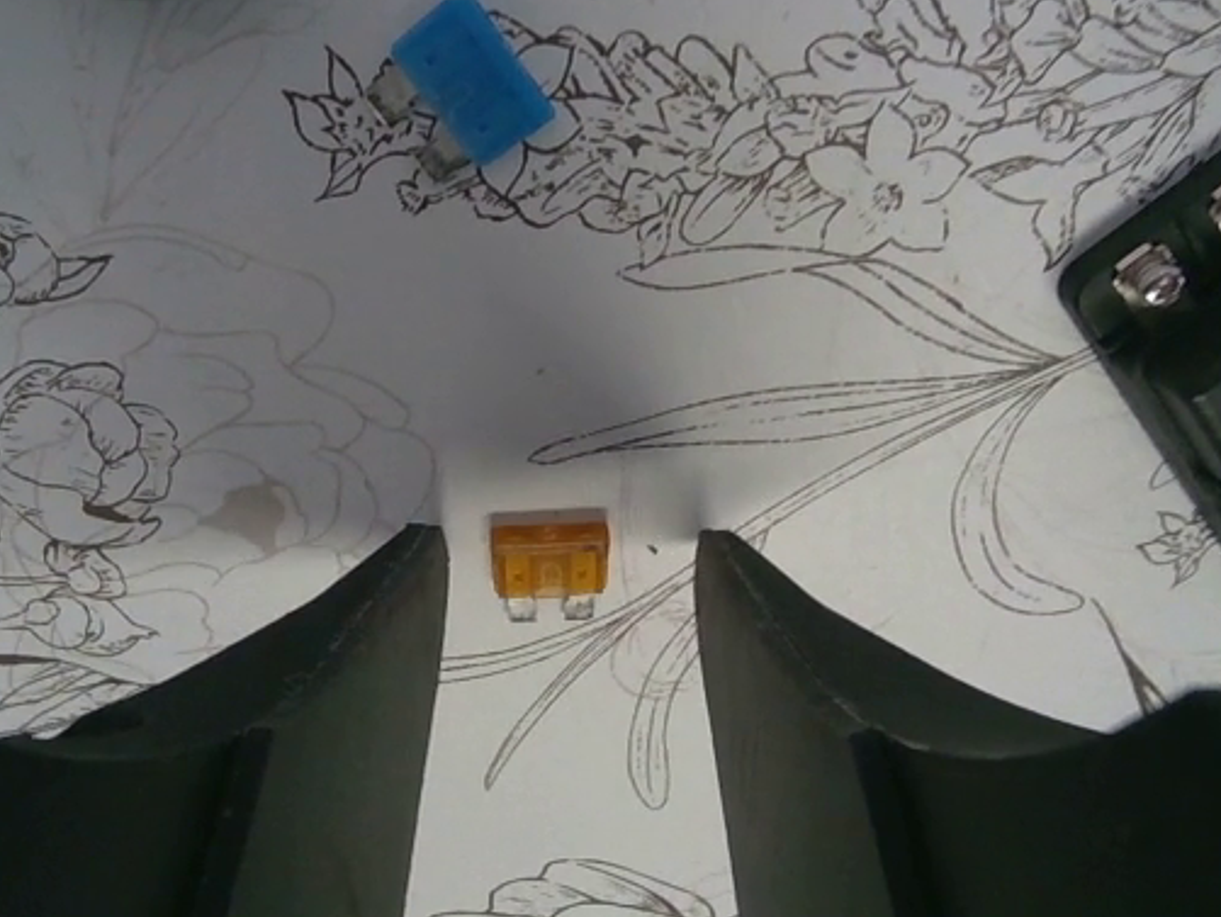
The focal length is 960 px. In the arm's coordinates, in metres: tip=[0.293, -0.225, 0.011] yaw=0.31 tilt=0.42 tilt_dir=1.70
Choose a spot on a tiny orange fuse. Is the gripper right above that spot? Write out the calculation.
Tiny orange fuse: at (546, 555)
Going straight down, the gripper lands at: (536, 533)
Error right in the picture ≈ 0.001 m
Error up in the picture ≈ -0.004 m
Picture right, in the arm's axes = (cos(yaw), sin(yaw)) = (cos(0.31), sin(0.31)) = (0.952, 0.305)
Picture up, in the arm's axes = (-sin(yaw), cos(yaw)) = (-0.305, 0.952)
Move = error right × picture right + error up × picture up = 0.001 × (0.952, 0.305) + (-0.004) × (-0.305, 0.952) = (0.002, -0.004) m
New position = tip + move = (0.293, -0.225) + (0.002, -0.004) = (0.295, -0.229) m
Length of the move = √(0.002² + (-0.004)²) = 0.004 m
Lined up (within 0.02 m)? 0.004 < 0.02, so yes
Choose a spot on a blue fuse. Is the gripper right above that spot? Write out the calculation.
Blue fuse: at (456, 64)
Going straight down, the gripper lands at: (536, 533)
Error right in the picture ≈ -0.010 m
Error up in the picture ≈ 0.070 m
Picture right, in the arm's axes = (cos(yaw), sin(yaw)) = (cos(0.31), sin(0.31)) = (0.952, 0.305)
Picture up, in the arm's axes = (-sin(yaw), cos(yaw)) = (-0.305, 0.952)
Move = error right × picture right + error up × picture up = -0.010 × (0.952, 0.305) + 0.070 × (-0.305, 0.952) = (-0.031, 0.064) m
New position = tip + move = (0.293, -0.225) + (-0.031, 0.064) = (0.262, -0.161) m
Length of the move = √((-0.031)² + 0.064²) = 0.071 m
Lined up (within 0.02 m)? 0.071 ≥ 0.02, so no
